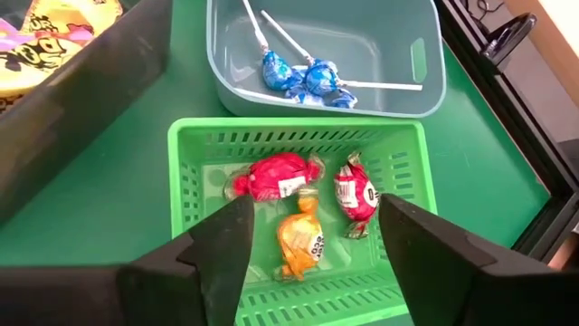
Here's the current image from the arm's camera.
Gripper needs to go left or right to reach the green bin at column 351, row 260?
right
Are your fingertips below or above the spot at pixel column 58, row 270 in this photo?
above
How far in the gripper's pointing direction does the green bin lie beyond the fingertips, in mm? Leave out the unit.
79
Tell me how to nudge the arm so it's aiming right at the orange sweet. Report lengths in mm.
2 to the left, 55 down
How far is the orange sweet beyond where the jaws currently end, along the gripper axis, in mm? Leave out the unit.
60
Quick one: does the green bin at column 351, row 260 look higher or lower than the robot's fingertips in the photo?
lower
